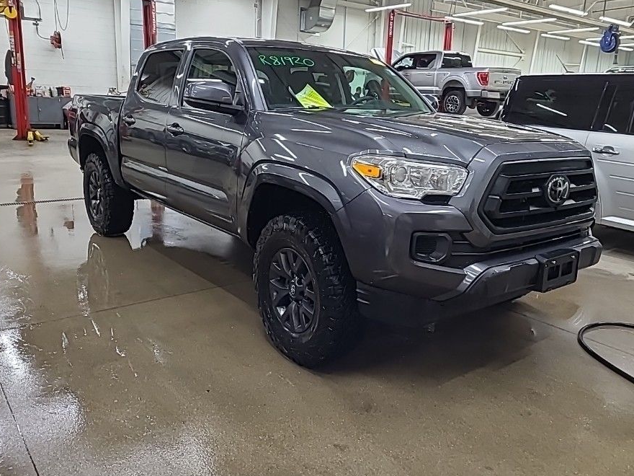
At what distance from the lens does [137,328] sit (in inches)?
128

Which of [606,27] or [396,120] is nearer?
[396,120]

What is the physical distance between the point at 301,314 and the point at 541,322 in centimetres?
167

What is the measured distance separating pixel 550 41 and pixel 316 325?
31.8m

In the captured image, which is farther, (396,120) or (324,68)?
(324,68)

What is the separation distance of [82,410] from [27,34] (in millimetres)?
16039

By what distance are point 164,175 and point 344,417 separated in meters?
2.23

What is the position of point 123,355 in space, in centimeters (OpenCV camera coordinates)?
(-101, 61, 292)

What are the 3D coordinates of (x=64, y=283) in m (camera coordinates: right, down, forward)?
(-1.78, 0.32, 3.94)

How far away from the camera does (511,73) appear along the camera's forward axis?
42.3 feet

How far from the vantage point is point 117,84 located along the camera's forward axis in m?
16.9

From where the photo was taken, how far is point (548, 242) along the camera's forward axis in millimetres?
2678

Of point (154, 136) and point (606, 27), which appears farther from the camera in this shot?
point (606, 27)

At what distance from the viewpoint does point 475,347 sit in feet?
10.2

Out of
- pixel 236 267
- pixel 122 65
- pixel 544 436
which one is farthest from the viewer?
pixel 122 65

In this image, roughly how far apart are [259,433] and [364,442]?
0.43m

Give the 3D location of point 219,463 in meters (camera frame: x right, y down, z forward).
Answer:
(-0.37, 0.85, 2.10)

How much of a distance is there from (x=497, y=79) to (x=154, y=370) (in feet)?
38.3

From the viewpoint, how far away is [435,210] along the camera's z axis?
2.25m

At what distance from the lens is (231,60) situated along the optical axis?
3353 mm

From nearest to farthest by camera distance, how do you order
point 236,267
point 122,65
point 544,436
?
point 544,436 < point 236,267 < point 122,65

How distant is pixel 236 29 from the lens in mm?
18925

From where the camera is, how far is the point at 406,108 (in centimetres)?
362
